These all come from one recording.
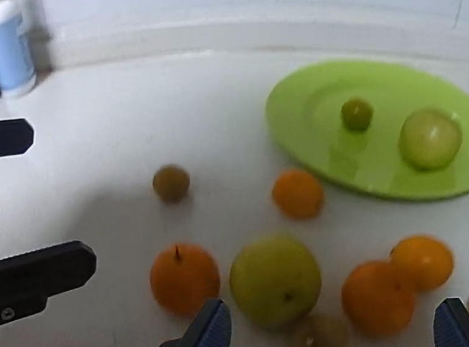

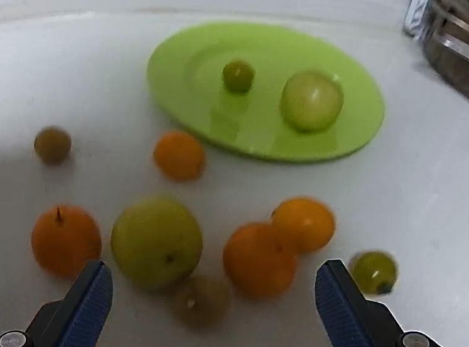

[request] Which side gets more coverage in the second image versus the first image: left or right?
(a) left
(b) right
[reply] b
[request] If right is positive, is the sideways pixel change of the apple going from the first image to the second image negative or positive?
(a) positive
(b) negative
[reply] b
